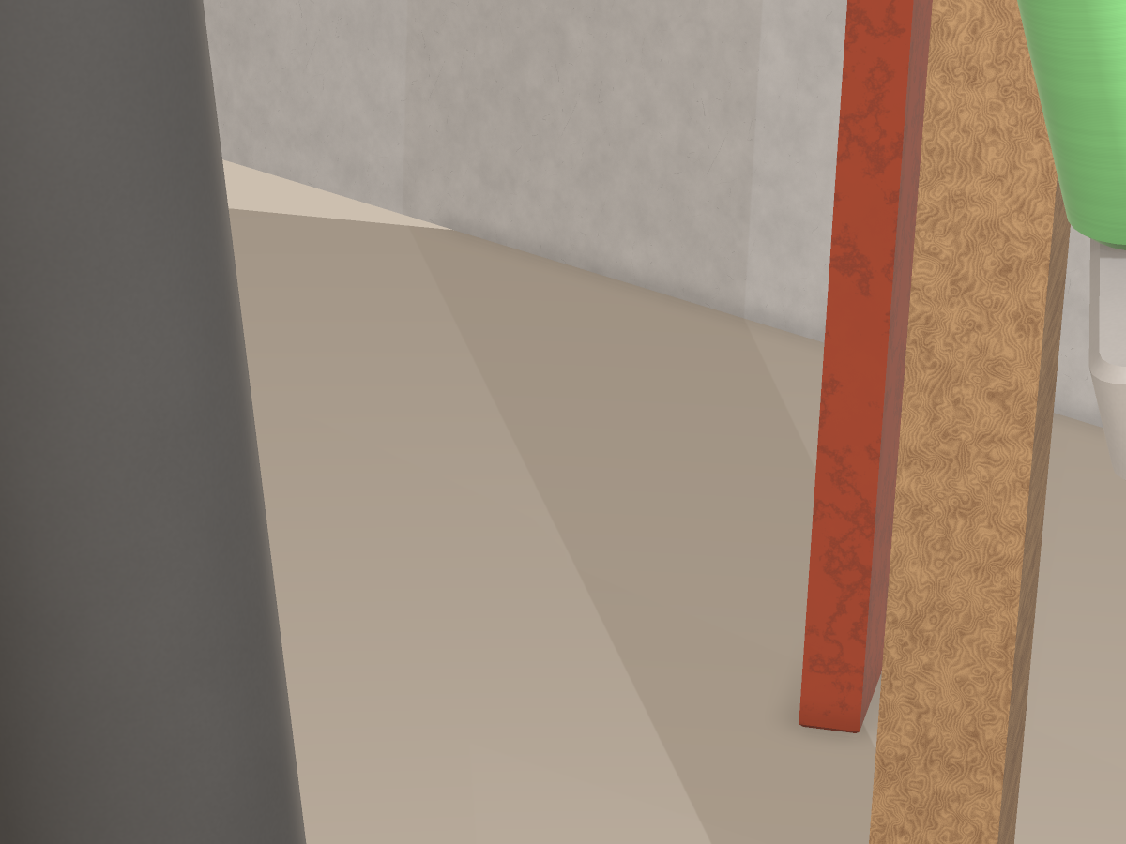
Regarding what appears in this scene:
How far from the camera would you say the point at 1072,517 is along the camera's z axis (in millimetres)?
3904

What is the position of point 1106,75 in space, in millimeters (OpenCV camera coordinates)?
(108, -69, 616)

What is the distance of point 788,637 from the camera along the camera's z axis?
347.6cm

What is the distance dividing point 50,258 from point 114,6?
36 millimetres

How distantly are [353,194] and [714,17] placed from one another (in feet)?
3.063

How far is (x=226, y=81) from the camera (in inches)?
218.22

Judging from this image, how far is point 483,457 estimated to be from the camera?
404.0 cm

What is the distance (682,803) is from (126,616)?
2.619m

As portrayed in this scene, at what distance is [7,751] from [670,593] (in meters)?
3.140

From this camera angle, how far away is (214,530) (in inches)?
18.08

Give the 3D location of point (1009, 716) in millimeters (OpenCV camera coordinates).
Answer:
(338, 223, 2353)

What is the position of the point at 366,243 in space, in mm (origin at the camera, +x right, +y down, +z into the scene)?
(-320, -291, 5065)

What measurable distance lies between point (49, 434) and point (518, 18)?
4567 millimetres

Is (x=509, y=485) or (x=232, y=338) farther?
(x=509, y=485)

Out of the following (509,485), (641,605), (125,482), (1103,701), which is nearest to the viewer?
(125,482)

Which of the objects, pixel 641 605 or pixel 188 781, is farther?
pixel 641 605

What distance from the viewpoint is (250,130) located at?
18.111ft

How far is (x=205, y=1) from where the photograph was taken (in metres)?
5.543

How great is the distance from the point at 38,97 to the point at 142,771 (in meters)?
0.105

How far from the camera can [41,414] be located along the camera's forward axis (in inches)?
17.31

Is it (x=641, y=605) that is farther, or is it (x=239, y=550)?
(x=641, y=605)

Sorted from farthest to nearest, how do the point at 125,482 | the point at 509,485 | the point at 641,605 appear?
1. the point at 509,485
2. the point at 641,605
3. the point at 125,482

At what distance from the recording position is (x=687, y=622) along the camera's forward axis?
3.507 metres
